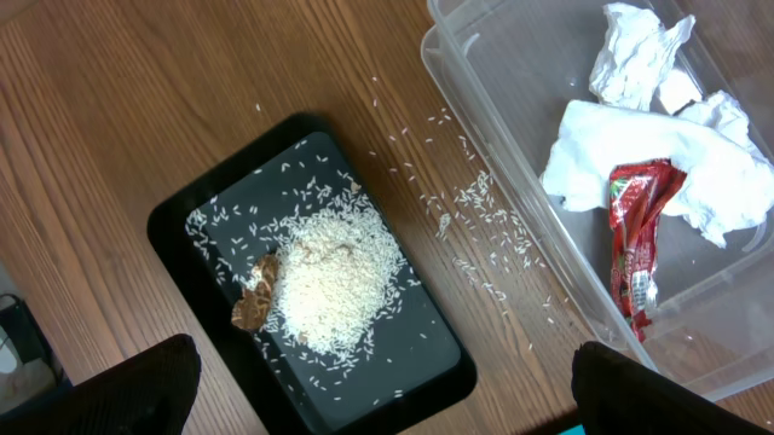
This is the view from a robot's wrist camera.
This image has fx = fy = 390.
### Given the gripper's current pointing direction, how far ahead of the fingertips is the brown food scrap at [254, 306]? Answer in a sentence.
Only counting the approach direction, the brown food scrap at [254, 306] is forward of the fingertip plane by 0.207 meters.

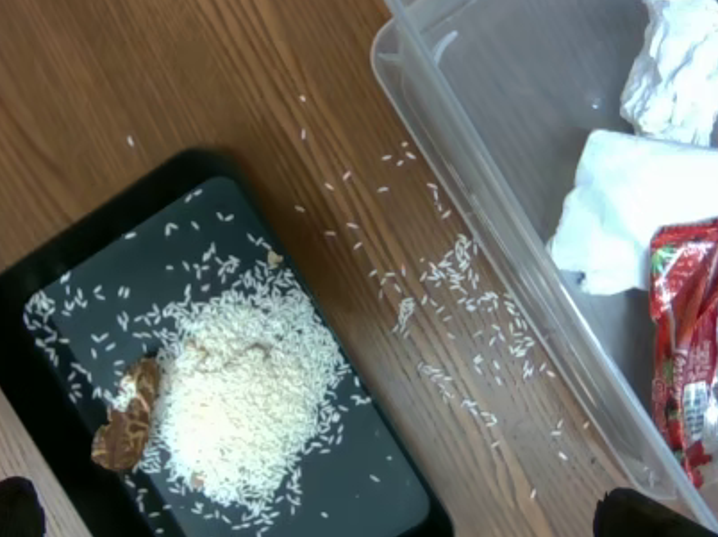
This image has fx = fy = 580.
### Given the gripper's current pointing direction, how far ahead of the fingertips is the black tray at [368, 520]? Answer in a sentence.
Only counting the approach direction, the black tray at [368, 520] is forward of the fingertip plane by 0.195 meters.

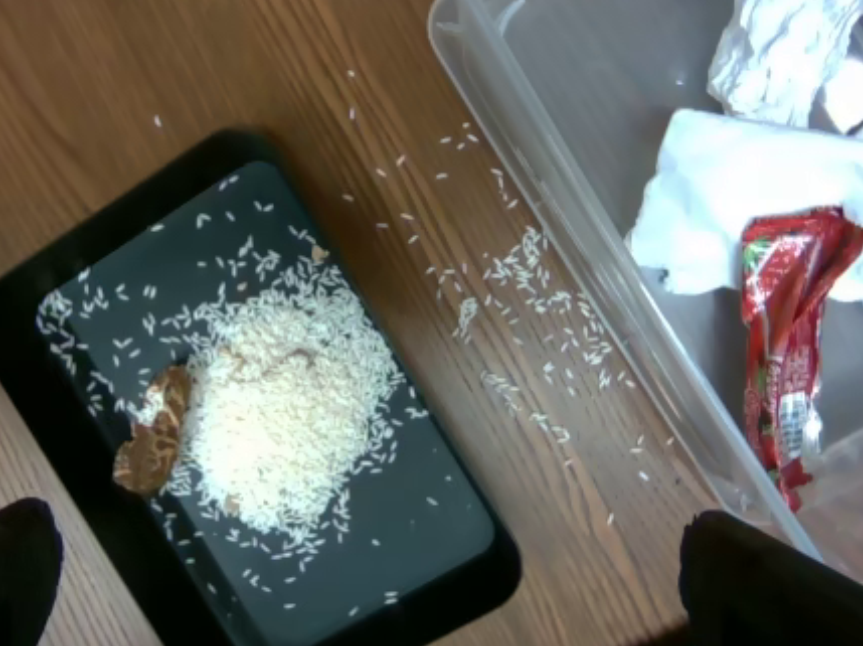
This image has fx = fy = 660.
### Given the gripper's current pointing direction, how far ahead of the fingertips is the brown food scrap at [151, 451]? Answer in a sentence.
Only counting the approach direction, the brown food scrap at [151, 451] is forward of the fingertip plane by 0.208 meters.

